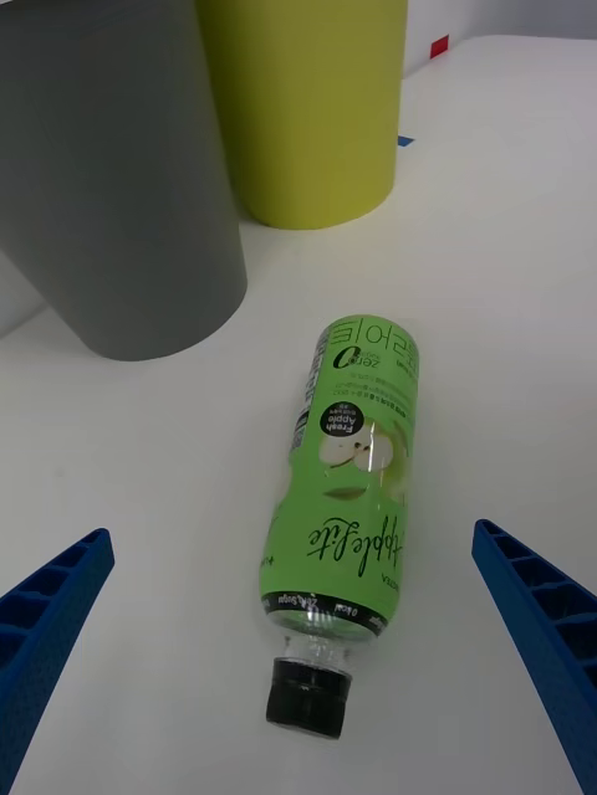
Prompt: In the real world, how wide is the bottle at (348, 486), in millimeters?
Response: Something like 60 mm.

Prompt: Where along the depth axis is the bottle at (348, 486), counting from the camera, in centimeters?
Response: Depth: 22 cm.

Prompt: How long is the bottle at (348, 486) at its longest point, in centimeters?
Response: That's around 20 cm.

